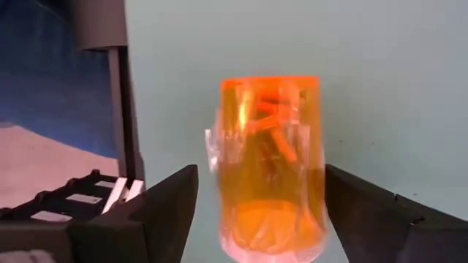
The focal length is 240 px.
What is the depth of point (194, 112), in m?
0.114
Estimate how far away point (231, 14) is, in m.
0.101
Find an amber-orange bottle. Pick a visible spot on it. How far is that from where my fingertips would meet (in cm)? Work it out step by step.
Where the fingertips would meet: at (257, 172), depth: about 10.9 cm
Amber-orange bottle: at (270, 160), depth: about 8.6 cm
Ahead = object depth - fingertip depth = 8.6 - 10.9 = -2.3 cm
Right of the fingertips: about 0.2 cm
Down from the fingertips: about -0.8 cm
Distance = sqrt(ahead^2 + right^2 + down^2) = sqrt((-2.3)^2 + 0.2^2 + (-0.8)^2) = 2.4 cm
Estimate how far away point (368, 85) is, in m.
0.093
